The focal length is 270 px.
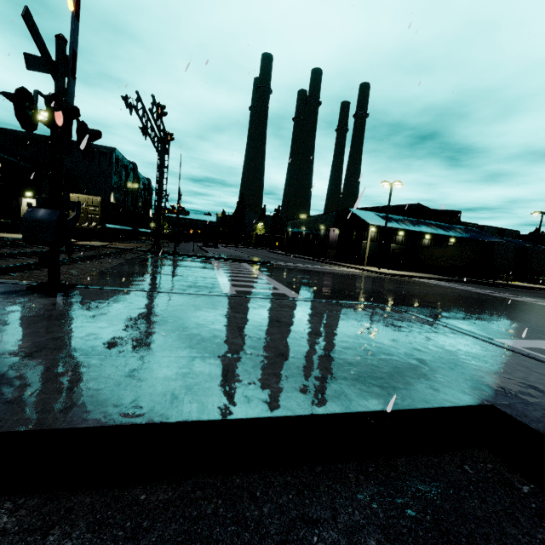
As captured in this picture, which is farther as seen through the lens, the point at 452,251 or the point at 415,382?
the point at 452,251

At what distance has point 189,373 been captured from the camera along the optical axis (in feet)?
9.66

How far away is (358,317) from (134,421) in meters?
5.36

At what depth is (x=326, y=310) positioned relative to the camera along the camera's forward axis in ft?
22.4

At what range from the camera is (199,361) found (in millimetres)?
3256

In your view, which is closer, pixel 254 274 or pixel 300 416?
pixel 300 416

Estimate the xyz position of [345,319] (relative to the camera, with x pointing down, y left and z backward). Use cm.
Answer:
(106, -163, -609)

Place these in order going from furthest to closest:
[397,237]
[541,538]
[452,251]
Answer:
[397,237] → [452,251] → [541,538]

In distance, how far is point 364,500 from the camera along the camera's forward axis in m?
2.18

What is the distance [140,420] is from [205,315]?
3100 millimetres

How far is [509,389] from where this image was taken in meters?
3.43

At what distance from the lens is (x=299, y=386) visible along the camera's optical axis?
2.93 m

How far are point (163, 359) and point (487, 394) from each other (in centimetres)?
384

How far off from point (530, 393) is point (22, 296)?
26.7ft

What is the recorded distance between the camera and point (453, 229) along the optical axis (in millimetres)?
41375

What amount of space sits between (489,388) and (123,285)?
29.2 feet

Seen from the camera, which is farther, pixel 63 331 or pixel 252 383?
pixel 63 331

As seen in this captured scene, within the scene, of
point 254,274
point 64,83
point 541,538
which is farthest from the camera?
point 254,274

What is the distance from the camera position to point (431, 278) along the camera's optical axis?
27.9 meters

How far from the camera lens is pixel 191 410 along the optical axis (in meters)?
2.32

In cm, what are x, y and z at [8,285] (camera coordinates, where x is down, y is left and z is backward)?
(28, 561, -580)

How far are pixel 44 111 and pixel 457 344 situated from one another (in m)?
29.9

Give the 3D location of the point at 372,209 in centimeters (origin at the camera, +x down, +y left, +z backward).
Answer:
(-947, -1494, -4069)
